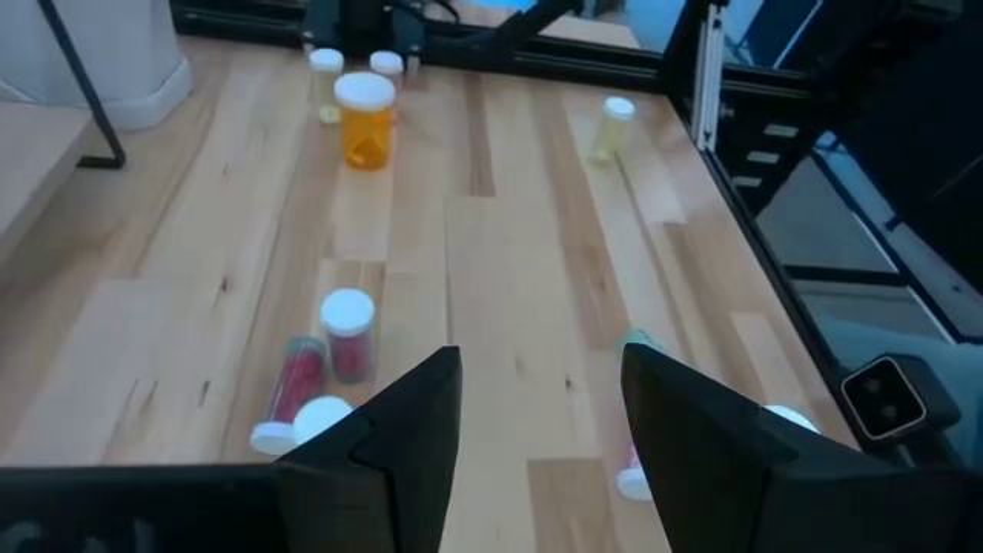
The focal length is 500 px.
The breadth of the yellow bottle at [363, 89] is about 38 millimetres.
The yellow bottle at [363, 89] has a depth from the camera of 382 millimetres.
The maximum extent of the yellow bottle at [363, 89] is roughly 76 millimetres.
